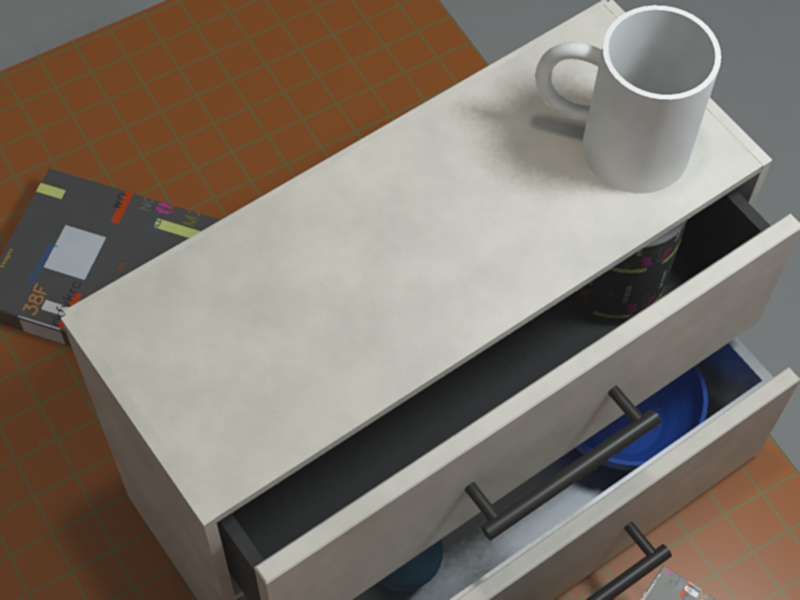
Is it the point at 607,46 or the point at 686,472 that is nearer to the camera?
the point at 607,46

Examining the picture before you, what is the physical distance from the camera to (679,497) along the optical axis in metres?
1.10

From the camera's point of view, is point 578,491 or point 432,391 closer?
point 432,391

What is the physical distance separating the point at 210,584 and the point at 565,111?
375mm

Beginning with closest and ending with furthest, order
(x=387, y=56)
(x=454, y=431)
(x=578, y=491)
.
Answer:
(x=454, y=431)
(x=578, y=491)
(x=387, y=56)

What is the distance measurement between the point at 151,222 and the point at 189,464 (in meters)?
0.42

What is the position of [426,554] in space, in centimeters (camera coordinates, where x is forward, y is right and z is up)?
(106.4, 1.9, -17.8)

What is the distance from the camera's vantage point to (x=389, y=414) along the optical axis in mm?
1018

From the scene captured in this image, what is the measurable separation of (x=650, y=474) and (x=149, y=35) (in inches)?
24.79

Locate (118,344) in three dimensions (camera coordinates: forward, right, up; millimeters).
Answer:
(889, -165, -26)

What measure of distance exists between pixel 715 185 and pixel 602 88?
11.2 cm

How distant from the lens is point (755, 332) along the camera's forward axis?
6.814ft

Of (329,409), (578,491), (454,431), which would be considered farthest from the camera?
(578,491)

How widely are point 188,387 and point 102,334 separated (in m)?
0.06

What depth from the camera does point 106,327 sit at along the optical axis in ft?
2.93

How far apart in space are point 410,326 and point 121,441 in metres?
0.21

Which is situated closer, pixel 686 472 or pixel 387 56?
pixel 686 472

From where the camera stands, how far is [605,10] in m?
1.02

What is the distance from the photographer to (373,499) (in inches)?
33.64

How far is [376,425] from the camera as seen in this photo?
1014 mm

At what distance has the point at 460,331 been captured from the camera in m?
0.90

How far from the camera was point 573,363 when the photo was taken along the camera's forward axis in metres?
0.90

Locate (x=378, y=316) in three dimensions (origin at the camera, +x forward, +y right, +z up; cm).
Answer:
(90.1, -1.3, -1.0)
